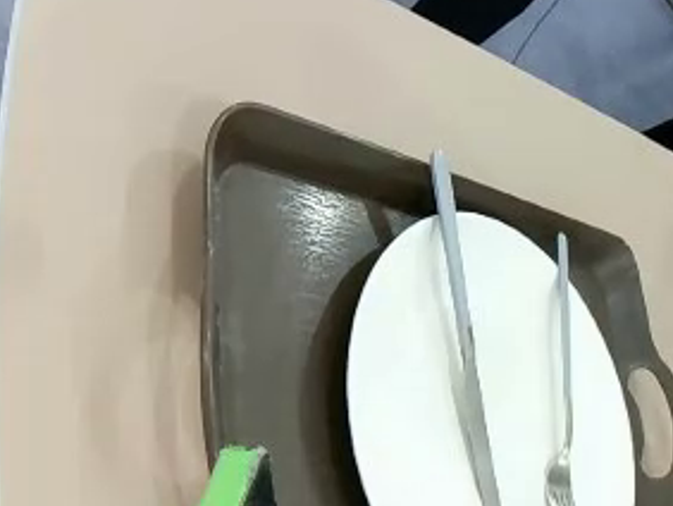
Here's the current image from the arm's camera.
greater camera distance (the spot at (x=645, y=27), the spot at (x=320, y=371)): The spot at (x=645, y=27)
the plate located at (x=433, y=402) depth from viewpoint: 45.3 cm
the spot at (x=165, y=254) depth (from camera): 39.2 cm
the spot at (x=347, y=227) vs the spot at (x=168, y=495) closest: The spot at (x=168, y=495)
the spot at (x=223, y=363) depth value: 38.9 cm
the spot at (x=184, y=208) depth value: 40.6 cm
